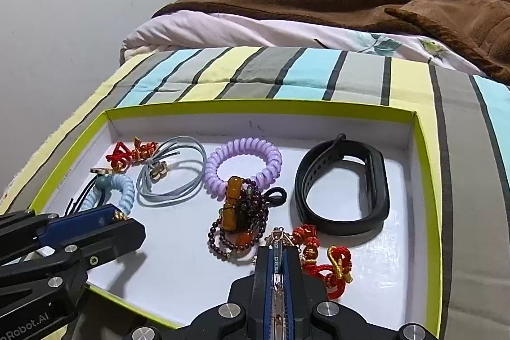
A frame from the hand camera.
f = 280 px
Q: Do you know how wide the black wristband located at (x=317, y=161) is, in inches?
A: 2.1 inches
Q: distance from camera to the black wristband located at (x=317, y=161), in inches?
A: 6.6 inches
